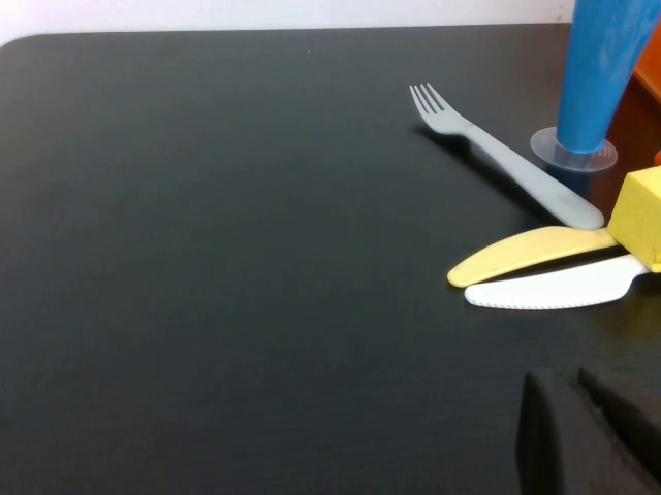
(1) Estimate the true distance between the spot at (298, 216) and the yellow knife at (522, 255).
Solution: Around 11.7 centimetres.
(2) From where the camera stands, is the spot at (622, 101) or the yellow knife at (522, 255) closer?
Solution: Pretty sure it's the yellow knife at (522, 255).
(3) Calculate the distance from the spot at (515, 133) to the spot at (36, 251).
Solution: Just about 29.5 centimetres.
